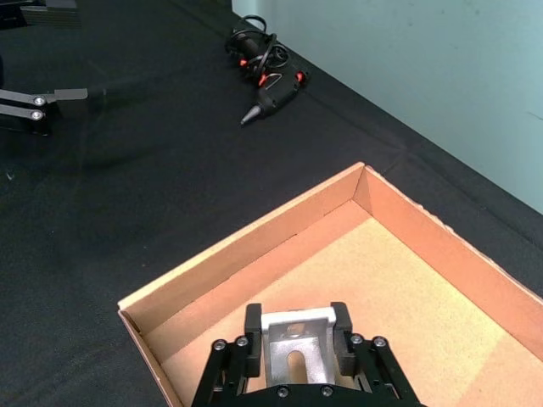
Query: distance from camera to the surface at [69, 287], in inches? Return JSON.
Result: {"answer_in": 8.8}
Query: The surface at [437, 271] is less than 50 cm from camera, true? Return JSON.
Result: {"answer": true}
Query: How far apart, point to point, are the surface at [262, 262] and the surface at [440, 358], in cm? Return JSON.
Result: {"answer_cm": 13.2}
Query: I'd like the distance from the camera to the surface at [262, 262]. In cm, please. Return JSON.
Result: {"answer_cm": 24.5}
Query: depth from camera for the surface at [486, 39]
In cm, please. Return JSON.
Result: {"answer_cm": 50.9}
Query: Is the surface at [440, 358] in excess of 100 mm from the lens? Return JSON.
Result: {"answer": true}
